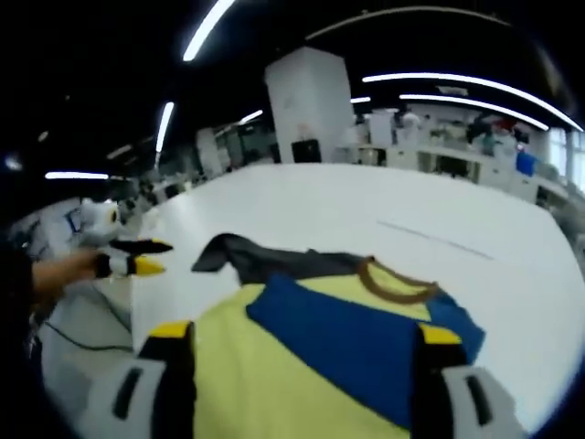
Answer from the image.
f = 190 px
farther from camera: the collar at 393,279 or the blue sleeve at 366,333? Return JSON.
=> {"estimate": "collar"}
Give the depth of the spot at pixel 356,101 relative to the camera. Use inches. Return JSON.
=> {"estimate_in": 157.9}
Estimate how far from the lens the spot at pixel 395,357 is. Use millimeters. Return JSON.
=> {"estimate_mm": 163}
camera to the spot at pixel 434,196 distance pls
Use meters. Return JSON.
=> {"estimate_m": 0.464}
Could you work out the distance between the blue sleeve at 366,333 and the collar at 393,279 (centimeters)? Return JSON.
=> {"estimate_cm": 9.8}
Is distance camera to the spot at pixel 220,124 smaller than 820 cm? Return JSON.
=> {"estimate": true}
